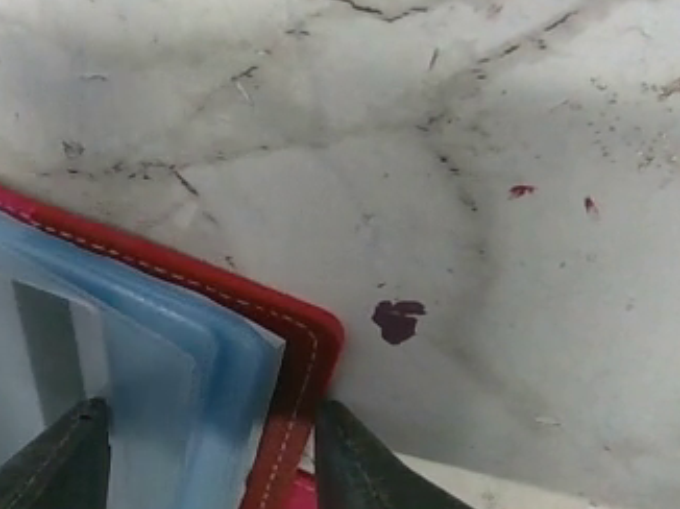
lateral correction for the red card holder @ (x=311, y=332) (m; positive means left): -0.02
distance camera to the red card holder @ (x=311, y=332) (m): 0.14
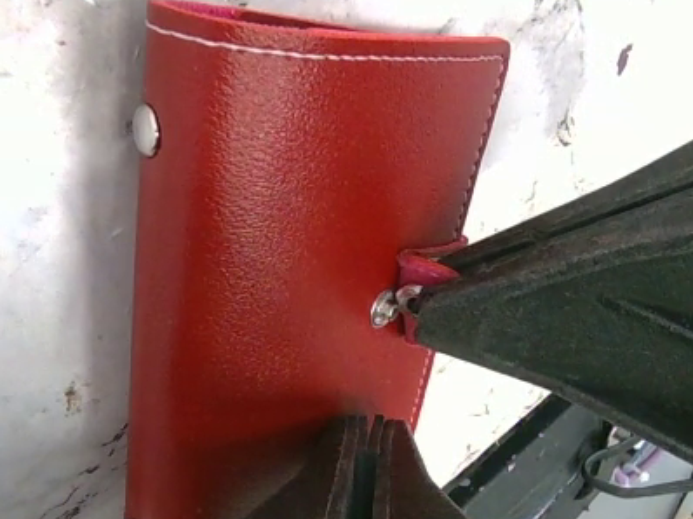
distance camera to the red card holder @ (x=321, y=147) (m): 0.10
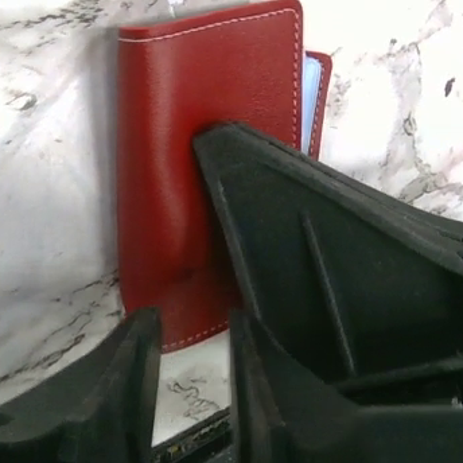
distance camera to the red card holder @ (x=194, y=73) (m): 0.15
